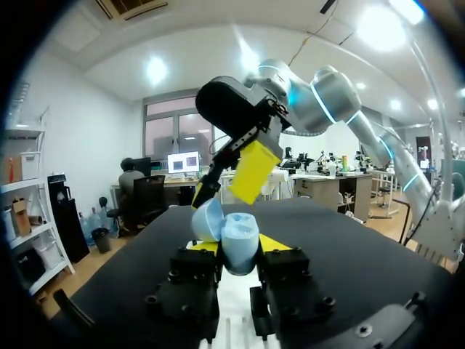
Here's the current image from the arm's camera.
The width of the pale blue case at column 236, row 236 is twenty-five millimetres.
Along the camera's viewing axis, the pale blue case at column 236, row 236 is ninety-five millimetres out.
